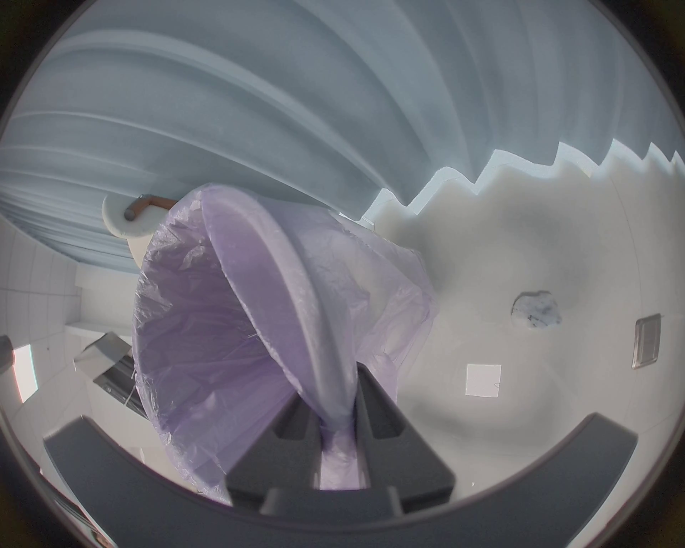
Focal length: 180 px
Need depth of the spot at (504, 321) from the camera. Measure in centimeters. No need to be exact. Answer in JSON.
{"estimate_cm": 35}

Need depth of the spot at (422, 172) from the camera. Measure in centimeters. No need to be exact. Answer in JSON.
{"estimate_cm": 47}

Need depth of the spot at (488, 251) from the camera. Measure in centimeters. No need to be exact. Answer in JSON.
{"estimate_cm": 40}

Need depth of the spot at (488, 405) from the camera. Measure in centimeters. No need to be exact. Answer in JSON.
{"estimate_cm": 32}

